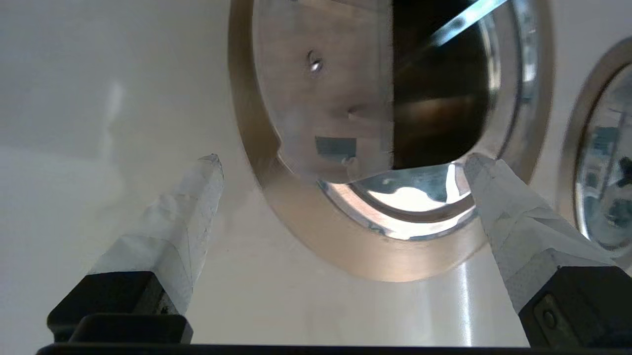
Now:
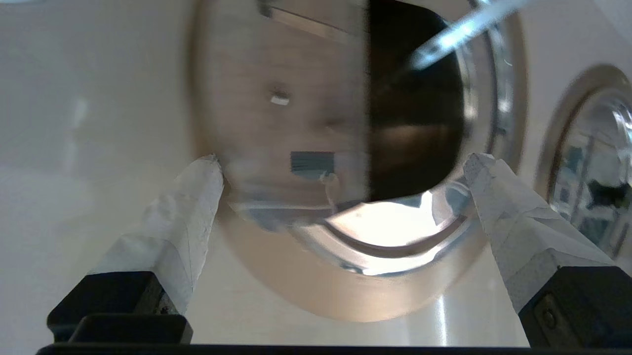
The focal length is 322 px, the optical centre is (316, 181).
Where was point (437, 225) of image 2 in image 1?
[460, 194]
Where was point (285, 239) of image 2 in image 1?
[318, 199]
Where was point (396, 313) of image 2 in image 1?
[420, 276]
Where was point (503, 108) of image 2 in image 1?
[528, 77]
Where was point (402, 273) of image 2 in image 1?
[425, 238]
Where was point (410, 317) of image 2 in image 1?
[432, 281]
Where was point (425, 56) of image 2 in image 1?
[449, 31]
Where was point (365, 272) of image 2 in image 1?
[391, 235]
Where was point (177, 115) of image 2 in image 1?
[223, 82]
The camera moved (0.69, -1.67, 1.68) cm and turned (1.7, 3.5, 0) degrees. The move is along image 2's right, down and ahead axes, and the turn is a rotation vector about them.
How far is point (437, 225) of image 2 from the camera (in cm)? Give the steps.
In image 1: (460, 194)
Lens distortion: small
Without the rotation = (460, 194) rotated by (-1.7, -3.5, 0) degrees = (437, 203)
Parallax in y = 203 - 225 = -22 px
Pixels from centre = 203 - 181 = 22 px
Depth = (focal length * move down - pixels from centre * move ahead) / parallax = (322 * (-1.67) - 22 * 1.68) / (-22) = (-537.74 - 36.96) / (-22) = -574.7 / (-22) = 26.1 cm
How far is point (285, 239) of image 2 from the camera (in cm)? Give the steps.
In image 1: (318, 199)
Lens distortion: small
Without the rotation = (318, 199) rotated by (-1.7, -3.5, 0) degrees = (298, 209)
Parallax in y = 209 - 239 = -30 px
Pixels from centre = 209 - 181 = 28 px
Depth = (focal length * move down - pixels from centre * move ahead) / parallax = (322 * (-1.67) - 28 * 1.68) / (-30) = (-537.74 - 47.04) / (-30) = -584.78 / (-30) = 19.5 cm
